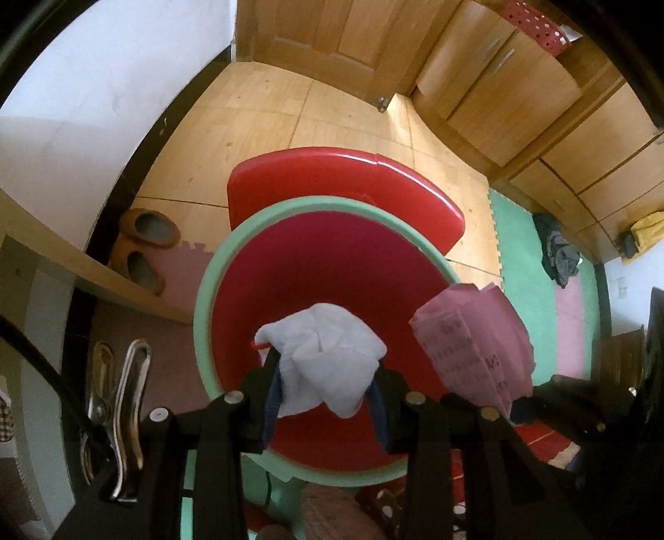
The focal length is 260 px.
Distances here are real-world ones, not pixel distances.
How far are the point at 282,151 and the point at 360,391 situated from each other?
0.740ft

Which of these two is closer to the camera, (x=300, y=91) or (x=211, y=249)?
(x=211, y=249)

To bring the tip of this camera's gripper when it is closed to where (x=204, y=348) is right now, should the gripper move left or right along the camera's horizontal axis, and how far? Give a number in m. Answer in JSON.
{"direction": "left", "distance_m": 0.077}

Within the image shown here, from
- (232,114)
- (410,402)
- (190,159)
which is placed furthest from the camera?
(232,114)

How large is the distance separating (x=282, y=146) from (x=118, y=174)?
57.9cm

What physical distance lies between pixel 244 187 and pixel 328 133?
2.676 feet

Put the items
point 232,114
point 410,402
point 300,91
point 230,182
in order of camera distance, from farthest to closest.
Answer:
point 300,91, point 232,114, point 230,182, point 410,402

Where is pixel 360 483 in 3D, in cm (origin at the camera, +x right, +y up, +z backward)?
(2.9, -14.4, -14.1)

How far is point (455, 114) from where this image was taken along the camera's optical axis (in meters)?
0.831

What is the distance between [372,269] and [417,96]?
127.5 centimetres

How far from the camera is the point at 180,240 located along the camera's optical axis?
0.664 meters

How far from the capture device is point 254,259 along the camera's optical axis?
209mm

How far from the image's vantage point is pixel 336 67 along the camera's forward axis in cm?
86.0

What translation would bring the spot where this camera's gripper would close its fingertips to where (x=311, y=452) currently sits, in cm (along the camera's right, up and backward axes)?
(-0.7, -9.2, -3.0)

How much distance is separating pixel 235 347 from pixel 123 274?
587 millimetres

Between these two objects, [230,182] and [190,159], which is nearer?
[230,182]

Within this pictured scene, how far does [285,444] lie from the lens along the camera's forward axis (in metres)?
0.160

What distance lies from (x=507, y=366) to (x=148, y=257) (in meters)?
0.788

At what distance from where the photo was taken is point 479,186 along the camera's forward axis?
98.7 centimetres

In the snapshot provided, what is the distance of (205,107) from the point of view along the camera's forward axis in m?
0.810

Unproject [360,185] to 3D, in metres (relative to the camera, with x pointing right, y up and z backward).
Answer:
(0.042, 0.106, -0.257)

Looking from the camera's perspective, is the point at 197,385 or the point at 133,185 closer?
the point at 197,385

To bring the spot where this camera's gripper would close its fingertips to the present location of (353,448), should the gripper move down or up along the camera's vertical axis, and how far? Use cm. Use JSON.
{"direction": "down", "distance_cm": 10.0}

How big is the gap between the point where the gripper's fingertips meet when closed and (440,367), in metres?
0.072

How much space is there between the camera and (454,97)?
2.530ft

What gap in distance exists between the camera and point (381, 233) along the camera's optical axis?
9.80 inches

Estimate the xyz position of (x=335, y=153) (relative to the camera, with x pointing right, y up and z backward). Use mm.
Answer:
(14, 131, -232)
